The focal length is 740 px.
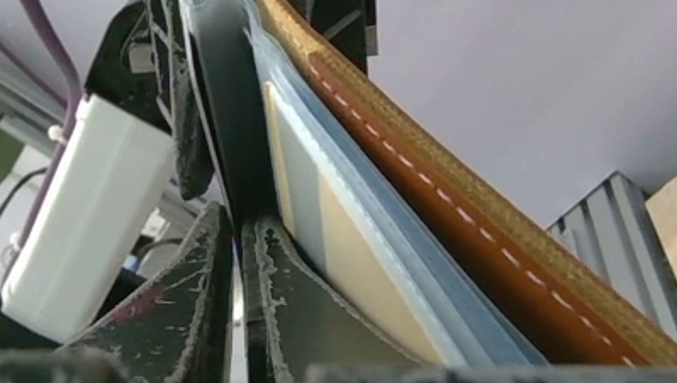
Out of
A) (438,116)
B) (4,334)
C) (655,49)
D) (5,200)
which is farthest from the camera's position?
(5,200)

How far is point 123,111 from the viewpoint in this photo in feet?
1.108

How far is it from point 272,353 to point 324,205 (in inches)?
1.09

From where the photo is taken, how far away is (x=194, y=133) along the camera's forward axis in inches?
6.38

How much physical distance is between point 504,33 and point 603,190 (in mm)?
188

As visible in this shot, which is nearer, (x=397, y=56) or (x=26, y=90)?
(x=397, y=56)

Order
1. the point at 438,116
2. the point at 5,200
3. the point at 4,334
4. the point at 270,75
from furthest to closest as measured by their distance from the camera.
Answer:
the point at 5,200 > the point at 438,116 > the point at 4,334 > the point at 270,75

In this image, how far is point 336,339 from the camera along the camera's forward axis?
0.269 feet

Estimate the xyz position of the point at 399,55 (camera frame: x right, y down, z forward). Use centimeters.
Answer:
(5.5, -12.5, 67.1)

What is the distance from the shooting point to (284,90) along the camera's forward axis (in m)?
0.103

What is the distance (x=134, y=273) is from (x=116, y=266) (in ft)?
0.233

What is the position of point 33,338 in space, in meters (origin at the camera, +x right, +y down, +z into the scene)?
(-0.181, 0.087, 0.430)

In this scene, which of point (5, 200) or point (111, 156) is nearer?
point (111, 156)

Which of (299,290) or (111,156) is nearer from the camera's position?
(299,290)

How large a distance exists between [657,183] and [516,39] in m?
0.201

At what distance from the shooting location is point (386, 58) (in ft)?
2.216

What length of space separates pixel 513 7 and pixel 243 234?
1.828ft

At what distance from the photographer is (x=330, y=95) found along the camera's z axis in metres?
0.098

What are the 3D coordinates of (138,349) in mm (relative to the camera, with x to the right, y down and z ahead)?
(-21, 16, 76)

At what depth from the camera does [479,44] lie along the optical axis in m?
0.655

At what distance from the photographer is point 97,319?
1.495 ft

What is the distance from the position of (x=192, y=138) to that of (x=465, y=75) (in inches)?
21.25

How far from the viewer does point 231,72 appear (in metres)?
0.116
